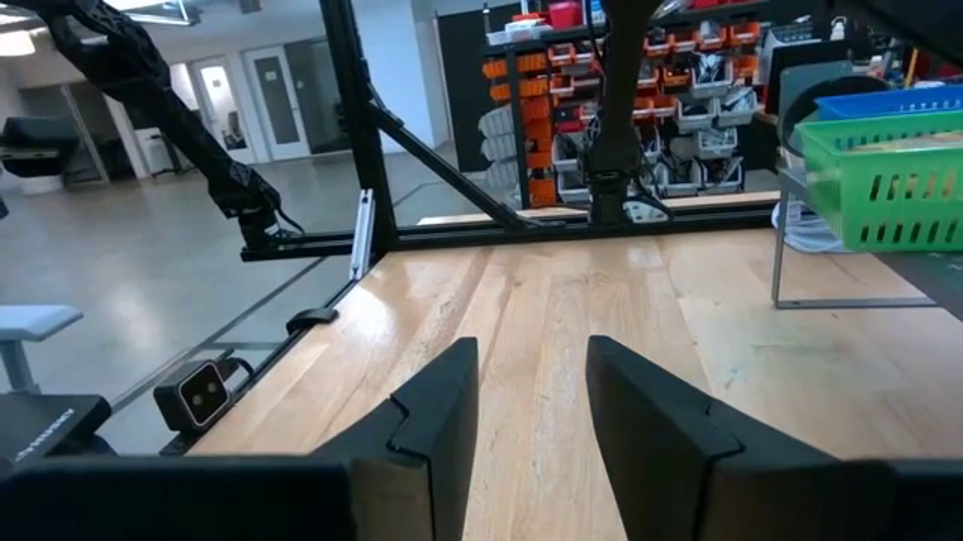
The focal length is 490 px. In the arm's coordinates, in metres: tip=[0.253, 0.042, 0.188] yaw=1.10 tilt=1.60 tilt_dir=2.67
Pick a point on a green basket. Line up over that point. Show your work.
Green basket: pixel (884, 194)
Where the gripper would land: below the picture
Offset right in the picture ≈ 0.191 m
Offset up in the picture ≈ 0.145 m
Picture right, in the arm's axes = (cos(yaw), sin(yaw)) = (cos(1.10), sin(1.10)) = (0.454, 0.891)
Picture up, in the arm's axes = (-sin(yaw), cos(yaw)) = (-0.891, 0.454)
Move = offset right × picture right + offset up × picture up = 0.191 × (0.454, 0.891) + 0.145 × (-0.891, 0.454) = (-0.042, 0.236) m
Goal = tip + move = (0.253, 0.042) + (-0.042, 0.236) = (0.211, 0.278) m
Distance to move = √((-0.042)² + 0.236²) = 0.240 m
Lined up before moving (within 0.02 m)? 0.240 ≥ 0.02, so no
